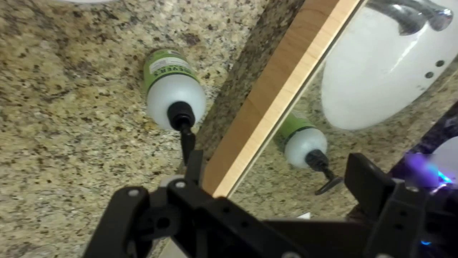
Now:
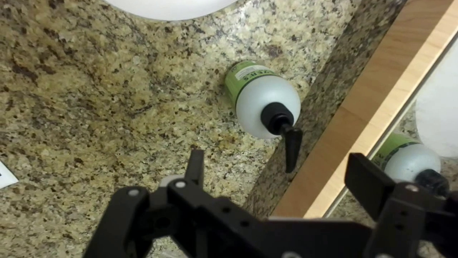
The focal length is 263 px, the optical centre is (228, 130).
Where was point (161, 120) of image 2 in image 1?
[82, 104]
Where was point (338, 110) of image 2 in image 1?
[245, 100]
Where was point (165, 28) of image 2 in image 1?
[73, 13]
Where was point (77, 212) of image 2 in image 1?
[1, 194]
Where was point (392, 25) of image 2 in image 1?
[289, 28]
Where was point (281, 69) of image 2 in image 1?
[199, 56]
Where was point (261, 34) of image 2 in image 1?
[178, 23]
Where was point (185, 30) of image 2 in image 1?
[96, 16]
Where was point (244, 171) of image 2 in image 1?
[171, 148]
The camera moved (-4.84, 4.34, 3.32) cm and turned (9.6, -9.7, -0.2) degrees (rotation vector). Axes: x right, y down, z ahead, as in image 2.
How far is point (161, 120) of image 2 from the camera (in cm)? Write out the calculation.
Same point in image 1: (82, 104)
Lens distortion: small
With the camera's turn undone = (82, 104) rotated by (-9.6, 9.7, 0.2) degrees = (136, 148)
Shift in y = 148 - 120 = 28 px
Pixels from centre = 148 - 130 = 18 px
Depth = (focal length * move down - pixels from centre * move ahead) / shift = (263 * 4.34 - 18 * 3.32) / 28 = (1141.42 - 59.76) / 28 = 1081.66 / 28 = 38.6 cm
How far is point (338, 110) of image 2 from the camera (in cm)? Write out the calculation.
Same point in image 1: (245, 100)
Lens distortion: small
With the camera's turn undone = (245, 100) rotated by (-9.6, 9.7, 0.2) degrees = (291, 144)
Shift in x = 291 - 338 = -47 px
Pixels from centre = 291 - 228 = 63 px
Depth = (focal length * move right - pixels from centre * move ahead) / shift = (263 * (-4.84) - 63 * 3.32) / (-47) = (-1272.92 - 209.16) / (-47) = -1482.08 / (-47) = 31.5 cm
